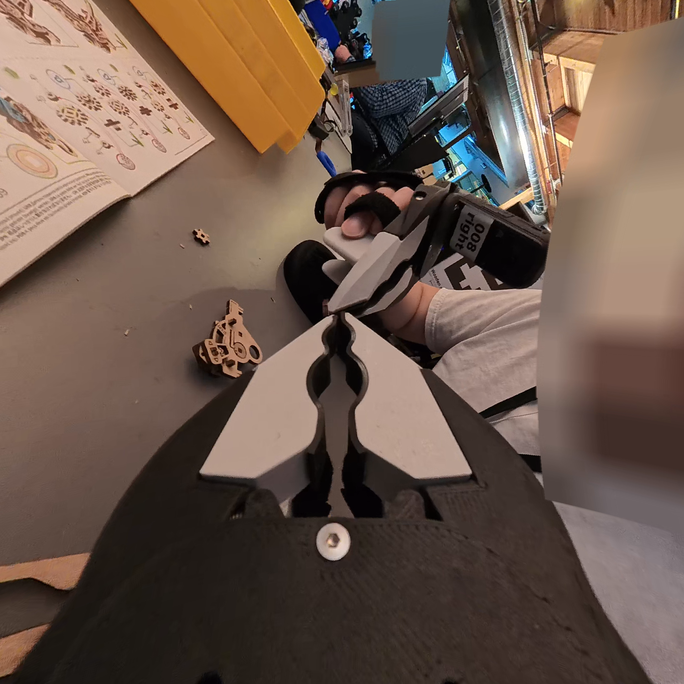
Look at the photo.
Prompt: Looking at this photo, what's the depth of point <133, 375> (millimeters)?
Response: That's 133 millimeters.

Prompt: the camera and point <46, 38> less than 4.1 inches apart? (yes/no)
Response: No

